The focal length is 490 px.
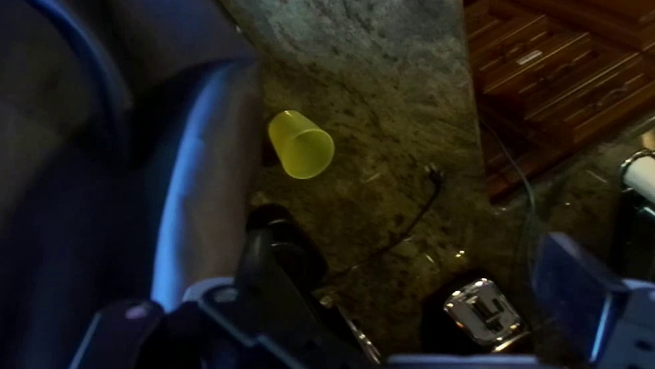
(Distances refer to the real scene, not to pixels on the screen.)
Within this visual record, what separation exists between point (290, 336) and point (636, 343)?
0.07 metres

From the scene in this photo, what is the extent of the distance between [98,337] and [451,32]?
744mm

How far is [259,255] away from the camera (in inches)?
5.48

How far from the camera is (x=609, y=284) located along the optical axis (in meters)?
0.13

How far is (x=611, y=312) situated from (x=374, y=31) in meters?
0.62

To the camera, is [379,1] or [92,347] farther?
[379,1]

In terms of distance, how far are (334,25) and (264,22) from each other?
0.10m

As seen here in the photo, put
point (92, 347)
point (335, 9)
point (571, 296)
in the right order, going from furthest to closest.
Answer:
point (335, 9)
point (571, 296)
point (92, 347)

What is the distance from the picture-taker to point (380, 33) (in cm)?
70.5

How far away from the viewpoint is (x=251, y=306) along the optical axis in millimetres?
112

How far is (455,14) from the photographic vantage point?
0.74 metres

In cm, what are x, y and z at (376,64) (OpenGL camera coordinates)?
(7.2, 17.5, -73.0)

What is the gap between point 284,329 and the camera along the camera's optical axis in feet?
0.31

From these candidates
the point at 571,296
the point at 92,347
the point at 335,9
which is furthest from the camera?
the point at 335,9

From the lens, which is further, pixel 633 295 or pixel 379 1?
pixel 379 1

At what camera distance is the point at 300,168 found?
0.68 meters

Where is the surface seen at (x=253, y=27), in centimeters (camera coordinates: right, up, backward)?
(-9.4, 19.7, -62.4)

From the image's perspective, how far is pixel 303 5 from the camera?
636 mm

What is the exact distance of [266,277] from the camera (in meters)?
0.13

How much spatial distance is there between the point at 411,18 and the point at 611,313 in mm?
647

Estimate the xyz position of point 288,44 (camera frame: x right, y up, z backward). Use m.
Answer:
(-0.053, 0.186, -0.656)

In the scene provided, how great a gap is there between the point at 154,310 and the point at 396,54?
0.68 meters
